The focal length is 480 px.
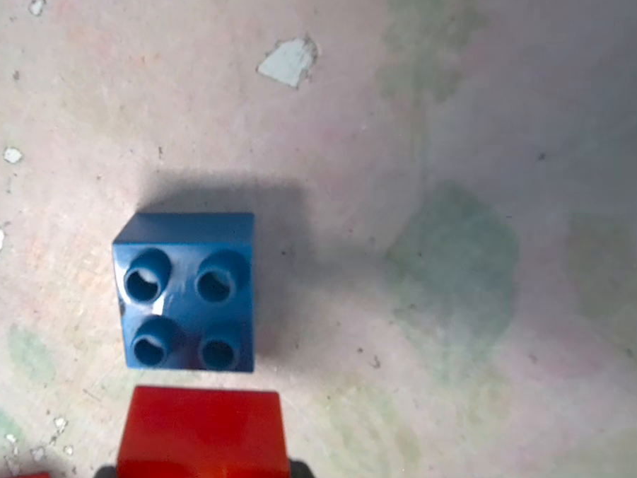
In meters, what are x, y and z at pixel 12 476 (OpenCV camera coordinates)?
(-0.105, 0.077, 0.148)

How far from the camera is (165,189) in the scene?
0.118 m

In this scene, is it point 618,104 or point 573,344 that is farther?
point 573,344

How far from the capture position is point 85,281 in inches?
4.93

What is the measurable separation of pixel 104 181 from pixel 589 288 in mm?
122

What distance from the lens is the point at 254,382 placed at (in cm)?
14.1

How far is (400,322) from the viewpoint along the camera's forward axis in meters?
0.137

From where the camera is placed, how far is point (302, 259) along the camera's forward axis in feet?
0.422

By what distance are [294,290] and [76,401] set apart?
77 millimetres

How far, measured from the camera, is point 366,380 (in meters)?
0.143

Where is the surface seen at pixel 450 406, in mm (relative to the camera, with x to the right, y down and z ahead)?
(33, 42, 148)

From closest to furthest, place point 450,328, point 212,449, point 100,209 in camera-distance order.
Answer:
point 212,449 < point 100,209 < point 450,328

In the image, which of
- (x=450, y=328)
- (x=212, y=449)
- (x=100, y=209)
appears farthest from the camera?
(x=450, y=328)

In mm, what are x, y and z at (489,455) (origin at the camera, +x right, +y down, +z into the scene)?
(44, 55, 154)

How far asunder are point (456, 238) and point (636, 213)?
0.124ft

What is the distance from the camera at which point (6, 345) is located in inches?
5.13

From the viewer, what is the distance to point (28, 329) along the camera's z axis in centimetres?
12.9

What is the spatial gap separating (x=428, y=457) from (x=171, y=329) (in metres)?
0.087

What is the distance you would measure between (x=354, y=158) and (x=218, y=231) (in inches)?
1.46

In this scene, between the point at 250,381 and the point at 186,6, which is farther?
the point at 250,381

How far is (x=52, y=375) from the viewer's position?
0.135m

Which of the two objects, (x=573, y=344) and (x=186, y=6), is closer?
(x=186, y=6)

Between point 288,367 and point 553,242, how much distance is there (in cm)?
7.1
